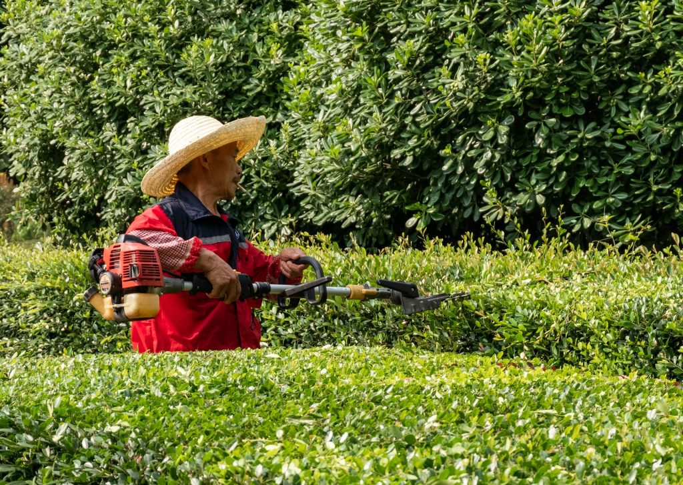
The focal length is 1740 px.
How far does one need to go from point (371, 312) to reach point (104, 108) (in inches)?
361

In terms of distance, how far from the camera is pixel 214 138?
935 cm

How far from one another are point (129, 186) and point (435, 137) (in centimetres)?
490

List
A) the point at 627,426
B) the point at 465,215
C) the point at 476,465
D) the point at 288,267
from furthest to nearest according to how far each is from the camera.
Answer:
the point at 465,215, the point at 288,267, the point at 627,426, the point at 476,465

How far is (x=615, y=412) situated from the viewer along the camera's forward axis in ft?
20.7

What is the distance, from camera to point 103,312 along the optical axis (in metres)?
8.33

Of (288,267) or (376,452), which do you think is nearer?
(376,452)

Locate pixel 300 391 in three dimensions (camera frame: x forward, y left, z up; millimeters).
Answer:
(6523, 153, -556)

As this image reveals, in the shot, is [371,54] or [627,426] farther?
[371,54]

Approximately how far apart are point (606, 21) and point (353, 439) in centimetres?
867

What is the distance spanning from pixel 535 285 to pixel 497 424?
4.97 metres

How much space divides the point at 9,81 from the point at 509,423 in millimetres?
18145

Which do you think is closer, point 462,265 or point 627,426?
point 627,426

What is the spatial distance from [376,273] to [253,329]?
2152 mm

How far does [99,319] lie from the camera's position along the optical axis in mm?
13516

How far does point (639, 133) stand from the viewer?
13.3 meters

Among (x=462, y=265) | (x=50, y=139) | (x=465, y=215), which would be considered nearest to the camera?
(x=462, y=265)

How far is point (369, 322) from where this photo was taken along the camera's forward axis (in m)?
11.1

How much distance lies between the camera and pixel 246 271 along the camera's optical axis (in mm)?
9672

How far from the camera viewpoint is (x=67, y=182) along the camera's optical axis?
2180 centimetres

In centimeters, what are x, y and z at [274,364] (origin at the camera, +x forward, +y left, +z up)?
(762, 29, -53)

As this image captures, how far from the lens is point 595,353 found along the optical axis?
9.01 meters

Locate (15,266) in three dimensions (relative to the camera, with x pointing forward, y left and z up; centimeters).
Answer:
(1527, 285, -21)
